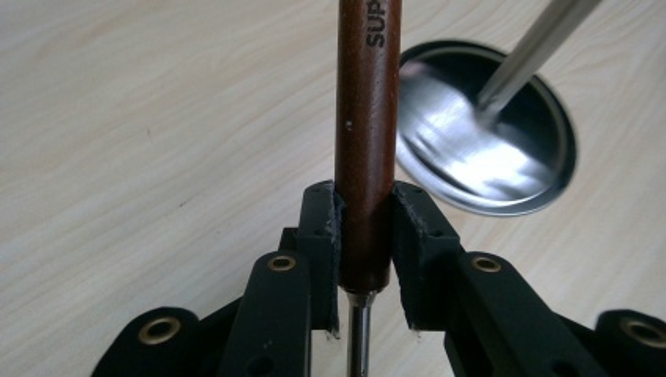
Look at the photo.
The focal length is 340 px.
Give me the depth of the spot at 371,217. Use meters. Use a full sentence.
Relative to the camera, the spot at 371,217 sits at a depth of 0.091m.
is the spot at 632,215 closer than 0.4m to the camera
yes
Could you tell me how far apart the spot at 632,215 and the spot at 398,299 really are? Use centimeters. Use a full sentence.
The real-world distance between the spot at 632,215 and the spot at 398,299 is approximately 17.7cm.
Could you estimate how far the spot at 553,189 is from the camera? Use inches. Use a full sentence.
The spot at 553,189 appears at a camera distance of 8.9in.
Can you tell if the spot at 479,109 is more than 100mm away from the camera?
yes
